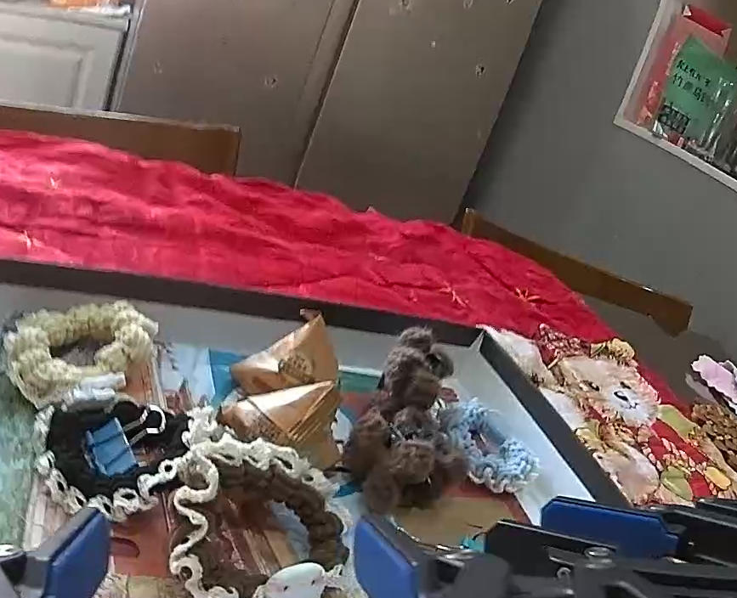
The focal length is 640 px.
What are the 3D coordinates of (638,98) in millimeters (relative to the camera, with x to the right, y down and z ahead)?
(619, -451, 1281)

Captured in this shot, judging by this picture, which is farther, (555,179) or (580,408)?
(555,179)

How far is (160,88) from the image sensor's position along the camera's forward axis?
1.274 metres

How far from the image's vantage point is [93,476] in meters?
0.203

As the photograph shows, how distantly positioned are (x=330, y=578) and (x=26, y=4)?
1.702m

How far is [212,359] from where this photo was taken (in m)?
0.315

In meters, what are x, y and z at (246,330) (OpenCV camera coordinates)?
(-0.065, 0.017, 0.333)

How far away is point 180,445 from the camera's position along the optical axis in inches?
8.85

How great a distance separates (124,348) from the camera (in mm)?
260

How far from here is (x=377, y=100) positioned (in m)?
1.464

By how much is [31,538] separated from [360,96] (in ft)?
4.559

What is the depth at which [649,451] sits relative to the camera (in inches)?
17.86

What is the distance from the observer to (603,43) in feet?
4.549

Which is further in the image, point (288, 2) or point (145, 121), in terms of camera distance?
point (288, 2)

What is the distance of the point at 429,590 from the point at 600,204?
4.547ft

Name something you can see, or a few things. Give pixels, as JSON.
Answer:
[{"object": "brown lace-edged scrunchie", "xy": [246, 509]}]

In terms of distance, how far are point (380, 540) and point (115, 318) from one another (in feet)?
0.647
